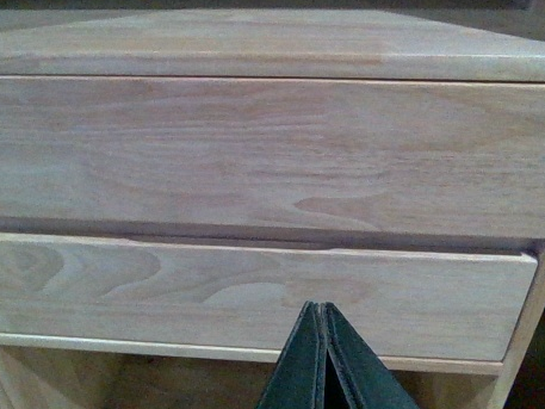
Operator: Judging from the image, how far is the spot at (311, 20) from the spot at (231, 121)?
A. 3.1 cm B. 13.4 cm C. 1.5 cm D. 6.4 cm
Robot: B.
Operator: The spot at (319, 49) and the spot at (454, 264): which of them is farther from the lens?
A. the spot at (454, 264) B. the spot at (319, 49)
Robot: A.
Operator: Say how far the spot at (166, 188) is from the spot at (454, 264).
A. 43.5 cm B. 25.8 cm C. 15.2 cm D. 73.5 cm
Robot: B.
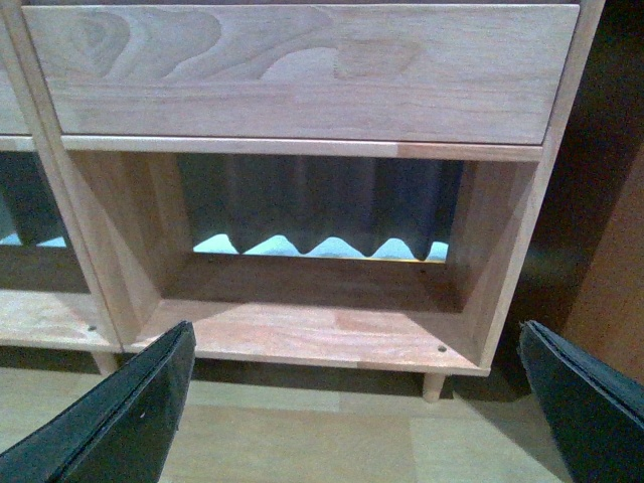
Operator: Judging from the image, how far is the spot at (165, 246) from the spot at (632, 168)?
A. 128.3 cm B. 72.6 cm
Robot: B.
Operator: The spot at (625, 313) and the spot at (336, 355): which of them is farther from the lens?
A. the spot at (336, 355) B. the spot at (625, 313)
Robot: A.
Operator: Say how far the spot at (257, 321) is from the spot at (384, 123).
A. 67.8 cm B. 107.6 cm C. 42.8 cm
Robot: C.
